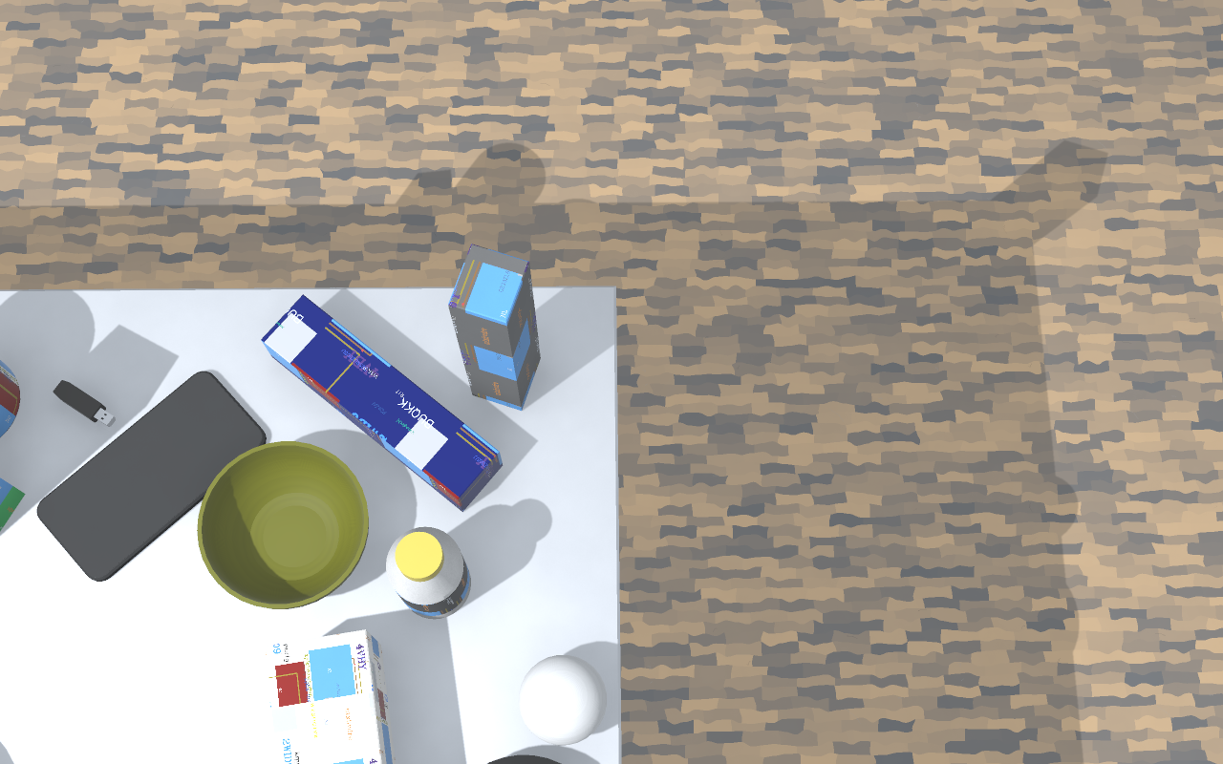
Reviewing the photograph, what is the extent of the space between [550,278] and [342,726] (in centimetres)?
118.6

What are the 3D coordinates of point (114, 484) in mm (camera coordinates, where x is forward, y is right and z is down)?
(1090, -351, 73)

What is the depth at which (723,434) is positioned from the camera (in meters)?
2.040

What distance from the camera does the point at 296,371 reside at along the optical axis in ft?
3.584

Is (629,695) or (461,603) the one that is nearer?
(461,603)

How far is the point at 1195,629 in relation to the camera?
6.455ft

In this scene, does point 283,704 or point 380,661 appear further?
point 380,661

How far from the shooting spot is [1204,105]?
2.189 m

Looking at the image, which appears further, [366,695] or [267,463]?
[267,463]

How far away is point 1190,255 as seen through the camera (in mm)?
2121

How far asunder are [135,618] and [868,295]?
1266 mm

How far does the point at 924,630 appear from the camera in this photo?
1964mm

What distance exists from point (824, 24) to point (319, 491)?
137.9 cm

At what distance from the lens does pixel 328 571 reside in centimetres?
107.1

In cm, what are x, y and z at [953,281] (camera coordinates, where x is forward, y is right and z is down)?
(210.7, 46.7, -13.8)

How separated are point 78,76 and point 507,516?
1395 mm

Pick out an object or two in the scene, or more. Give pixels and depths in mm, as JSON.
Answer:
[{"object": "phone", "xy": [148, 476], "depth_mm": 1092}, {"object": "ball", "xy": [562, 699], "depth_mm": 998}]

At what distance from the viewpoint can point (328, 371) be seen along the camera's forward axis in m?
1.082
